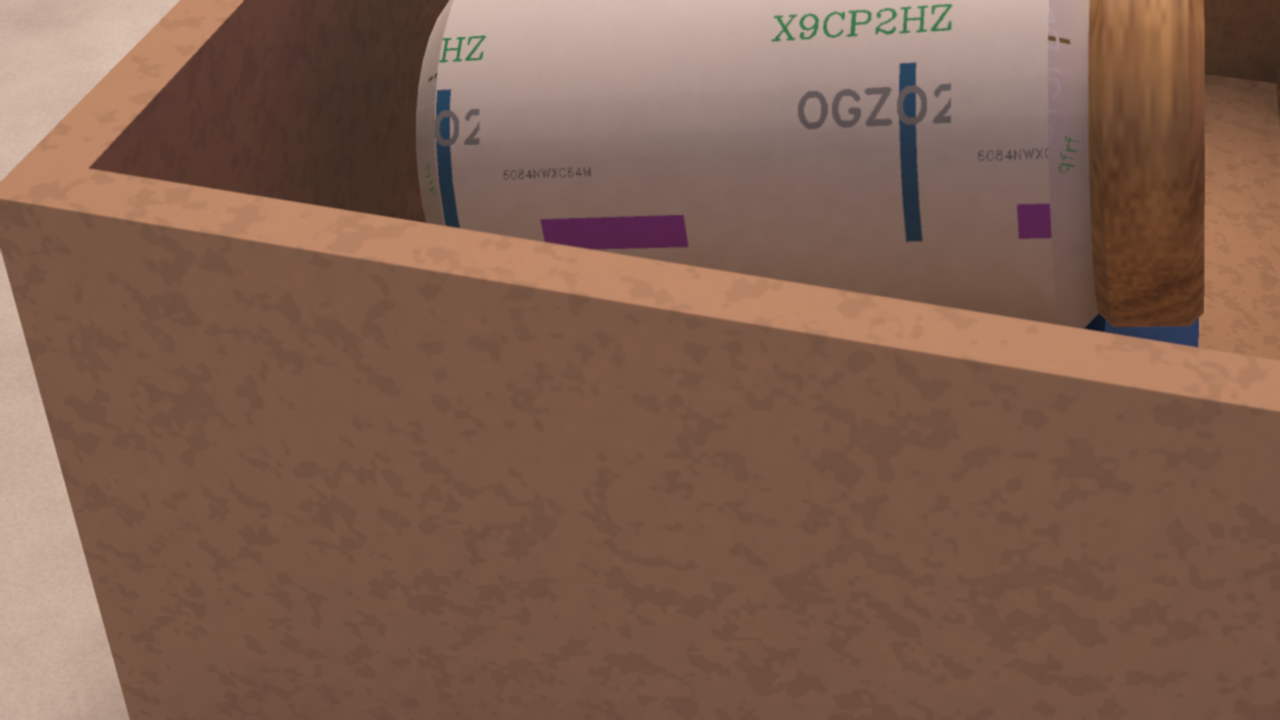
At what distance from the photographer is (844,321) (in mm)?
189

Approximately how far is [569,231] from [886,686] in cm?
8.2

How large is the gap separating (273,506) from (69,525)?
120 millimetres

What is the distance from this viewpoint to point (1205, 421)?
0.182 meters

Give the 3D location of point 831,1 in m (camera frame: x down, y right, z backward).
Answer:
(-0.051, 0.027, -0.240)

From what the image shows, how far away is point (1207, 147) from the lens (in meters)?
0.439

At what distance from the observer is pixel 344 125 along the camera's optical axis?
11.49 inches

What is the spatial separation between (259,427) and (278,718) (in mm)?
61

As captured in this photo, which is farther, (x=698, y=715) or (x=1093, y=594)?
(x=698, y=715)

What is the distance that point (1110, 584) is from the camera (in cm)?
20.0

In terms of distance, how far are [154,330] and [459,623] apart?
0.058m

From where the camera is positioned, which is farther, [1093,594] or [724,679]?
[724,679]

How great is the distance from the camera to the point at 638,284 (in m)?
0.194

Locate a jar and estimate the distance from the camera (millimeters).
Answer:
(840, 143), 236 millimeters

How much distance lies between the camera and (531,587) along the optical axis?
0.740 feet

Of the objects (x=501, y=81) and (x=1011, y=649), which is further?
(x=501, y=81)

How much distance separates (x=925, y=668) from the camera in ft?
0.710

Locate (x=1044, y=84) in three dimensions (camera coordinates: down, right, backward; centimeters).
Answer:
(-3.7, 5.4, -22.7)
